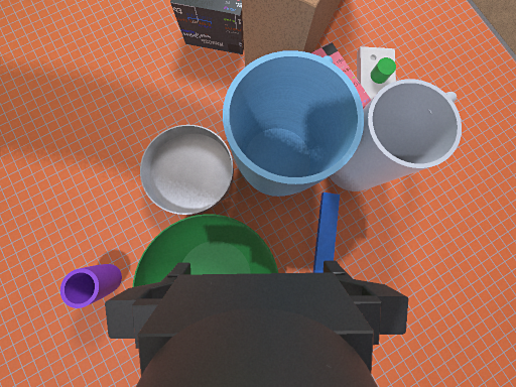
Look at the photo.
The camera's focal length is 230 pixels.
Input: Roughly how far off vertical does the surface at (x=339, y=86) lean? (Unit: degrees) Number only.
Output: 1
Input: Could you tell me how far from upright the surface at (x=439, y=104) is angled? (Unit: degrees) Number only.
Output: 0
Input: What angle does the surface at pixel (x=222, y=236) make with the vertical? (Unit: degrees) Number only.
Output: 49
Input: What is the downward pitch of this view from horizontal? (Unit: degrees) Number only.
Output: 81
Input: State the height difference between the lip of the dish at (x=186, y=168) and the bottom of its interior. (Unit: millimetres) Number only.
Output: 17
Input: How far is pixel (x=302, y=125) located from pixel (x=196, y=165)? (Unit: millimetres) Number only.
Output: 119
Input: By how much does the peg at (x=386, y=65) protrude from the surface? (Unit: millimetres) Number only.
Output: 16
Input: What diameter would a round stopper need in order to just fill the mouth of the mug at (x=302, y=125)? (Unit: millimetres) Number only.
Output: 85
